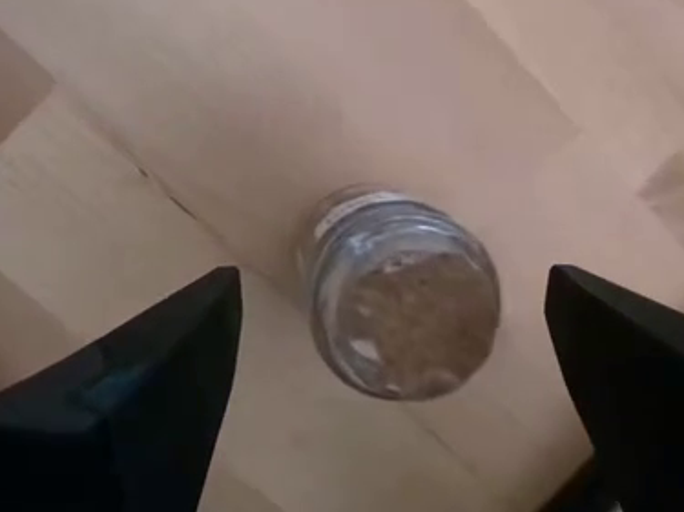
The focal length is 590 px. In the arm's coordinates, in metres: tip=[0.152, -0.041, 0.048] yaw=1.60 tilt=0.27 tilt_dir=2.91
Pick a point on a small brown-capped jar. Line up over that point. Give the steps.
Small brown-capped jar: pixel (402, 314)
Spot straight below the gripper: (394, 278)
Gap right in the image ~ 0.001 m
Gap up in the image ~ -0.007 m
Image right, in the arm's axes = (cos(yaw), sin(yaw)) = (cos(1.60), sin(1.60)) = (-0.029, 1.000)
Image up, in the arm's axes = (-sin(yaw), cos(yaw)) = (-1.000, -0.029)
Move = gap right * image right + gap up * image up = 0.001 * (-0.029, 1.000) + (-0.007) * (-1.000, -0.029) = (0.007, 0.001) m
Goal = tip + move = (0.152, -0.041) + (0.007, 0.001) = (0.159, -0.040) m
Length of the move = sqrt(0.007**2 + 0.001**2) = 0.007 m
Lined up before the move (within 0.02 m)? 0.007 < 0.02, so yes
